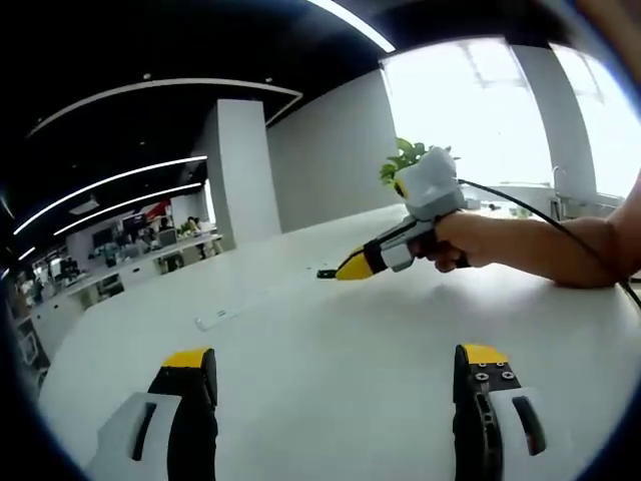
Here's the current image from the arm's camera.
Question: the surface at (196, 254) further than 5 m from cam
Answer: No

Question: What's the distance to the surface at (483, 116) from the camera position? No need to be exact.
Answer: 1.4 m

Question: What is the depth value of the surface at (345, 423)? No need to be exact.
Answer: 0.1 m

Question: If I'm looking through this camera, how far away is the surface at (363, 128)? No need to be exact.
Answer: 2.3 m

